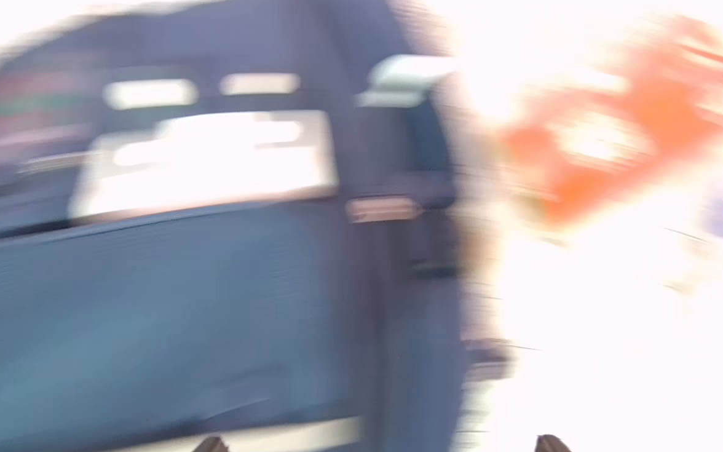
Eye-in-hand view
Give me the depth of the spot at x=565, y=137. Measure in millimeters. I'd estimate 276 millimeters.
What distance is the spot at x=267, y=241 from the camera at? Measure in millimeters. Estimated at 196 millimeters.
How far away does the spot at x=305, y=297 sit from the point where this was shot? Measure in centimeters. That's 18.8 centimeters.
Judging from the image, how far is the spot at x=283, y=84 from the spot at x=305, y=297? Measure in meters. Somewhere around 0.120 meters.
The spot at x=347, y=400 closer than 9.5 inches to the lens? Yes.
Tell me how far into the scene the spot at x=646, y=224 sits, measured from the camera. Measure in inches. Estimated at 9.9 inches.
